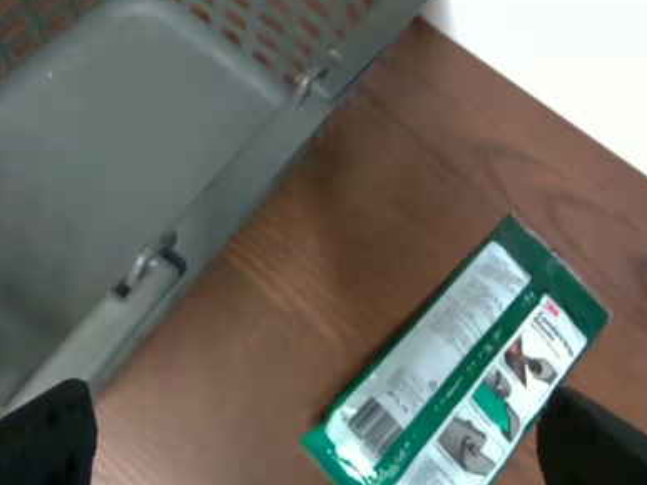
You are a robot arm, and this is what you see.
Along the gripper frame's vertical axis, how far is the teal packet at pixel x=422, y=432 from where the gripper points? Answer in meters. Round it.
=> The gripper's vertical error to the teal packet at pixel x=422, y=432, expressed in its own frame, is 0.26 meters down.
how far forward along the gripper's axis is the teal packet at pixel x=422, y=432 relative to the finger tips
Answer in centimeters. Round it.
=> The approach depth from the fingertips to the teal packet at pixel x=422, y=432 is about 24 centimeters.
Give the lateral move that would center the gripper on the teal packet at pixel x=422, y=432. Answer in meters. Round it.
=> The lateral offset of the teal packet at pixel x=422, y=432 from the gripper fingertips is 0.08 meters to the right.
